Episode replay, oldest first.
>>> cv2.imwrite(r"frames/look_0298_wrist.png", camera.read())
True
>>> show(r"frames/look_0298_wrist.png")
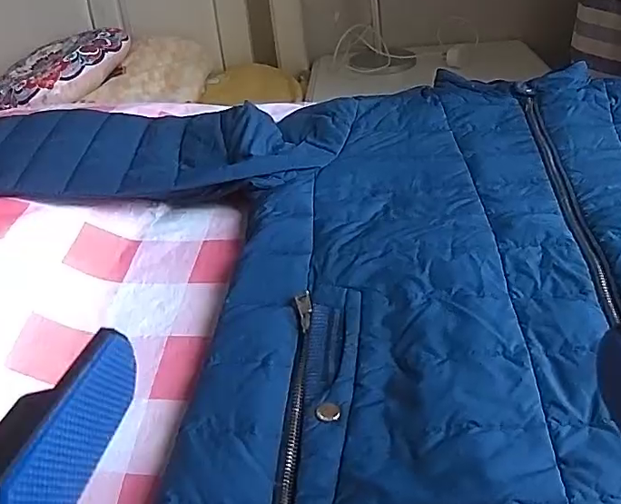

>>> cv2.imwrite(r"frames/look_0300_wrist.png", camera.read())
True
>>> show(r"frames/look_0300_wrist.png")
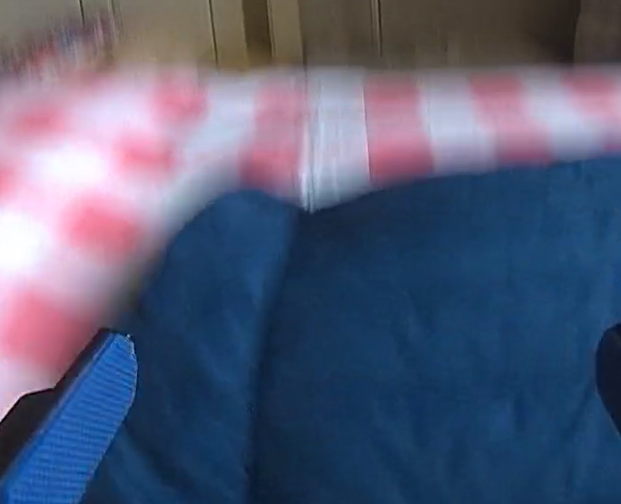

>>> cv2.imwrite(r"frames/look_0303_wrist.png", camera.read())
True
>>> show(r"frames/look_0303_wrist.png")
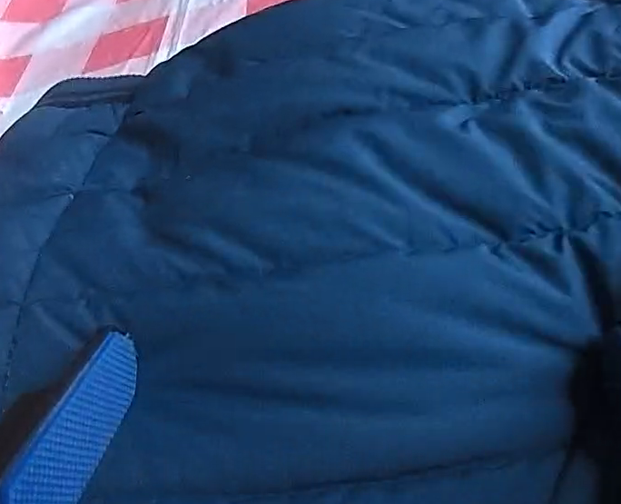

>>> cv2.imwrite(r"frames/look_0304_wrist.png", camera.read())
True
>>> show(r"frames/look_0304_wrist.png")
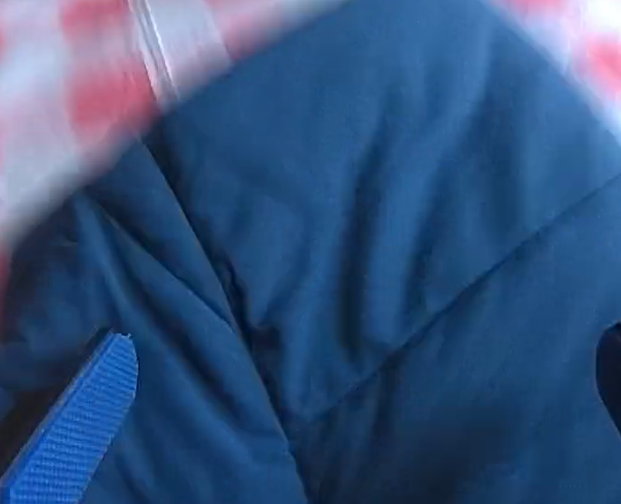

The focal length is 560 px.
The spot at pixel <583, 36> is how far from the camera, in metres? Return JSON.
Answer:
{"estimate_m": 0.40}
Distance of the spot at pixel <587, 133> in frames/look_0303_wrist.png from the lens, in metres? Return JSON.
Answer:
{"estimate_m": 0.13}
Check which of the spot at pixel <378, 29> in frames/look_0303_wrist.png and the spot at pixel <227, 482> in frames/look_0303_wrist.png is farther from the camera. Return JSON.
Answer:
{"estimate": "spot at pixel <378, 29> in frames/look_0303_wrist.png"}
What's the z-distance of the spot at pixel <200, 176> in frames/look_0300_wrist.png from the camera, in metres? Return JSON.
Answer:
{"estimate_m": 0.48}
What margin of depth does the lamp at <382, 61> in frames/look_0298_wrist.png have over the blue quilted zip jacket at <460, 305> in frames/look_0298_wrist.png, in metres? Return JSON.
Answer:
{"estimate_m": 0.85}
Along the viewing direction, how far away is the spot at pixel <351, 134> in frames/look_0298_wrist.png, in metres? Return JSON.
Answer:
{"estimate_m": 0.54}
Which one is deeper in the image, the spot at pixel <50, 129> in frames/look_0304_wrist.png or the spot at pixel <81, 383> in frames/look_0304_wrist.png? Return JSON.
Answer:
{"estimate": "spot at pixel <50, 129> in frames/look_0304_wrist.png"}
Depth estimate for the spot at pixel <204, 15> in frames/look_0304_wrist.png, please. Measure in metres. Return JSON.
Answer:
{"estimate_m": 0.41}
